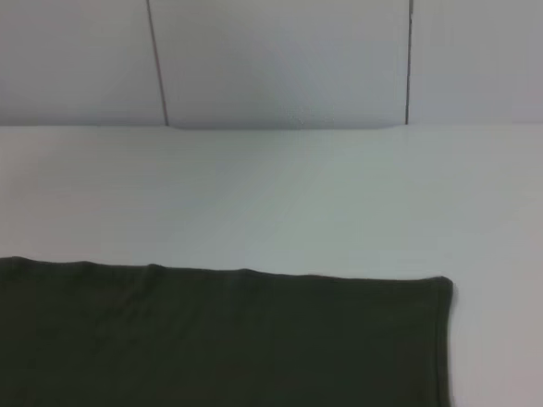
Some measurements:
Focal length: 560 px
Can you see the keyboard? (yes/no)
No
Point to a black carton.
Not found
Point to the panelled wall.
(x=278, y=53)
